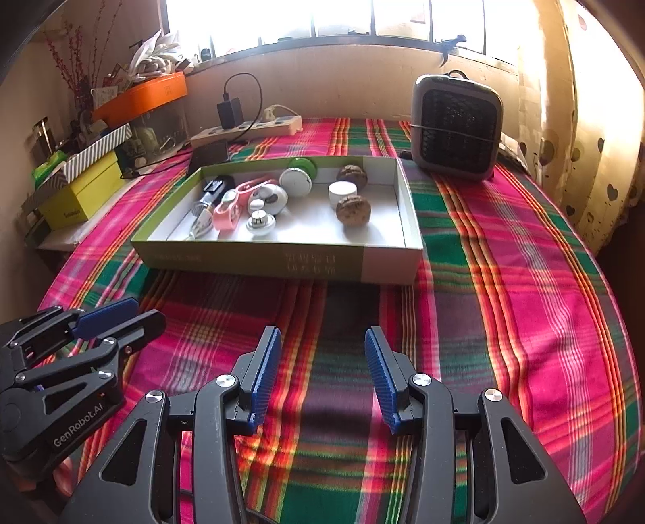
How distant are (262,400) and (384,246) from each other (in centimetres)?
10.7

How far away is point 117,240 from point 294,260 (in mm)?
276

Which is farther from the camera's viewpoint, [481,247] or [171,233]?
[171,233]

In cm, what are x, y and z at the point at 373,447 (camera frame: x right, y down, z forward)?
(2.7, 9.0, 10.0)

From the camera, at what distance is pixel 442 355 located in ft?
0.427

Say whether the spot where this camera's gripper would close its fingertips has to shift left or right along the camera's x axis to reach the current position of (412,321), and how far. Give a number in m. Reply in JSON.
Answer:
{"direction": "right", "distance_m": 0.057}

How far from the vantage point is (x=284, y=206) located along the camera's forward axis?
0.743ft

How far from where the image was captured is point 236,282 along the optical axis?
182 millimetres

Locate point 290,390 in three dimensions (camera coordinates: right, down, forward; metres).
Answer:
(-0.017, 0.067, 0.125)

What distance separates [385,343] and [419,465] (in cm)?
6.0

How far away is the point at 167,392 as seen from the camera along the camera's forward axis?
12.3 cm

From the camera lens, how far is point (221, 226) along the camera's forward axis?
21.5 centimetres

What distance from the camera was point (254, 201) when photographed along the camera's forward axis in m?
0.226

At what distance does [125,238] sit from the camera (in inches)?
9.83

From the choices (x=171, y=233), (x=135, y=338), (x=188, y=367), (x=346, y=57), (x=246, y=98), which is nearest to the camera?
(x=135, y=338)

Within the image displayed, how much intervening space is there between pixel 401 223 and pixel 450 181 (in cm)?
12.9

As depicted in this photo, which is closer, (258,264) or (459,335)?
(459,335)

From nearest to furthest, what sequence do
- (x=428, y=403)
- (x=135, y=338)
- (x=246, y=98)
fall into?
1. (x=428, y=403)
2. (x=135, y=338)
3. (x=246, y=98)

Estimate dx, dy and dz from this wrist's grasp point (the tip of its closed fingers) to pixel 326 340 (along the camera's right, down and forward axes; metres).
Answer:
(0.002, 0.006, 0.016)

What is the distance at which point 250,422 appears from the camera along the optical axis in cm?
6.5

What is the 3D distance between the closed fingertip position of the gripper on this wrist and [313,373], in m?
0.023

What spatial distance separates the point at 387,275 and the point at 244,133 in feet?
1.432

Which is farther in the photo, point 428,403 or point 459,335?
point 459,335

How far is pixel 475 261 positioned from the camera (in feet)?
0.580

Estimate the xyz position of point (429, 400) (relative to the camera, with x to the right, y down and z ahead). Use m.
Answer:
(0.035, 0.042, 0.066)

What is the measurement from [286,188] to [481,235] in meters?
0.201

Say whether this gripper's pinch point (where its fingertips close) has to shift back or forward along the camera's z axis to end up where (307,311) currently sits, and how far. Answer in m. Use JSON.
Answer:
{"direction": "forward", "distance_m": 0.031}
